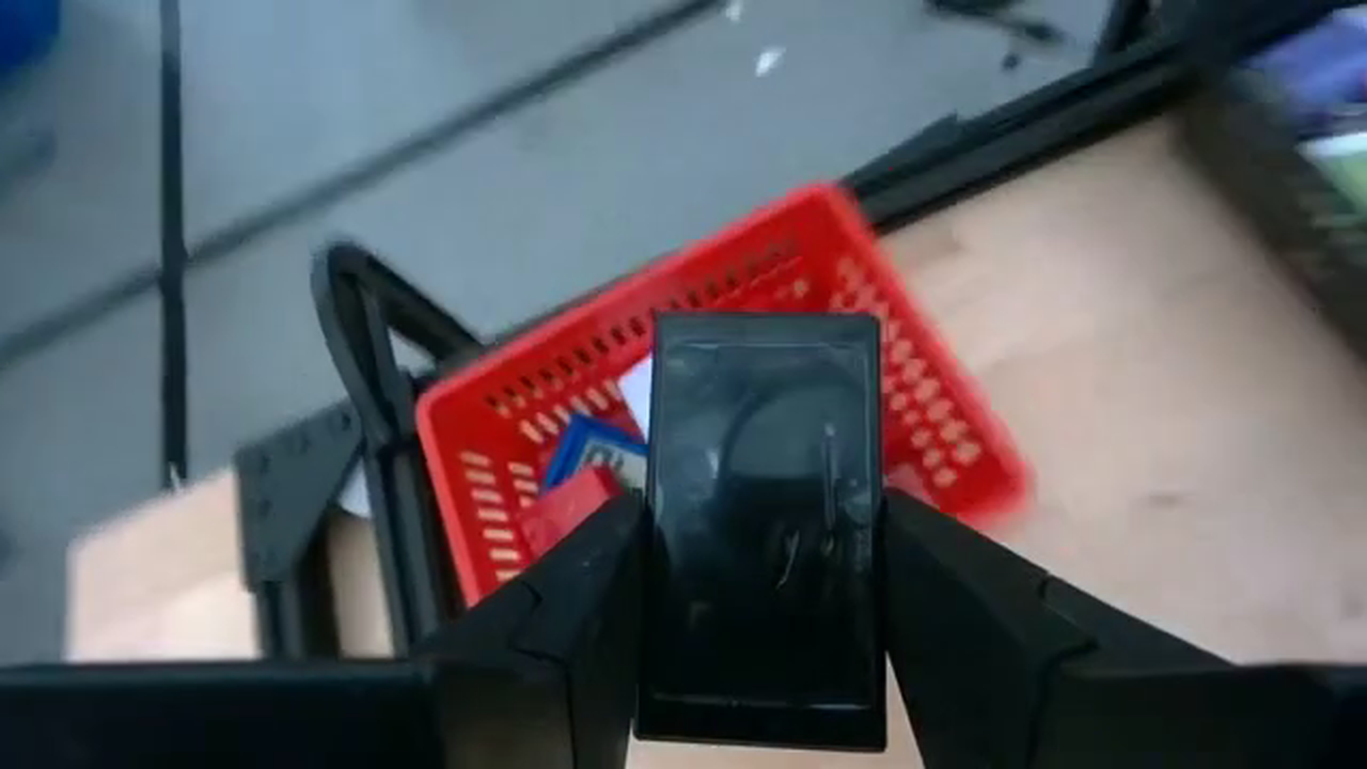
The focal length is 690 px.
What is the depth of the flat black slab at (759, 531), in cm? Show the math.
Actual span ≈ 3.1 cm
Endpoints: (652, 531), (878, 531)
Span in pixels = 878 − 652 = 226 px
Distance from the camera = focal length × actual span / span in pixels = 690 × 3.1 / 226 = 9.5 cm
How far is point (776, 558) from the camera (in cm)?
9.2
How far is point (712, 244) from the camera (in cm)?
21.0
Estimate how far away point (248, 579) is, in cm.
25.3
